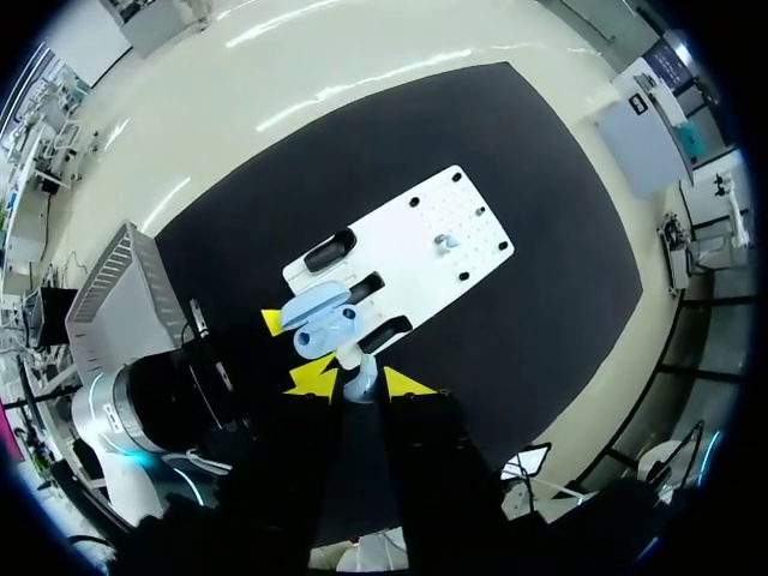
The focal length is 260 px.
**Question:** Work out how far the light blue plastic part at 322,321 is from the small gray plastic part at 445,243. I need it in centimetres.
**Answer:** 22.7 cm

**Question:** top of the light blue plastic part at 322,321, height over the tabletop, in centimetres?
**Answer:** 17.3 cm

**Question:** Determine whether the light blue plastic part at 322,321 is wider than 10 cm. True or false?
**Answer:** False

